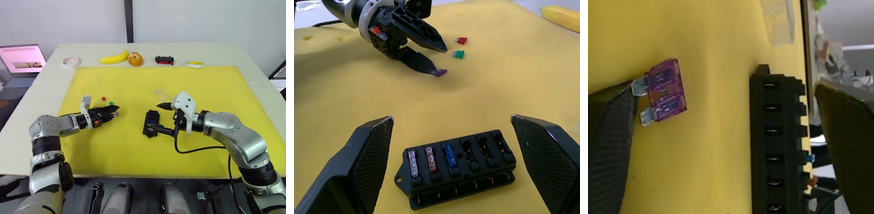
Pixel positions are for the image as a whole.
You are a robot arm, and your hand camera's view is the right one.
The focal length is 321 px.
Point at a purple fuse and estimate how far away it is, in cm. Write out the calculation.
Position in the image: (664, 100)
Endpoints: (655, 66), (666, 119)
Span in pixels = sqrt((666 - 655)^2 + (119 - 66)^2) = 54 px
Physical span ≈ 1.7 cm
Distance from the camera = focal length * physical span / span in pixels = 321 * 1.7 / 54 = 10.1 cm
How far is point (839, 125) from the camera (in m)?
0.08
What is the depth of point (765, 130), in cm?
20.2
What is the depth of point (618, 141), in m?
0.08
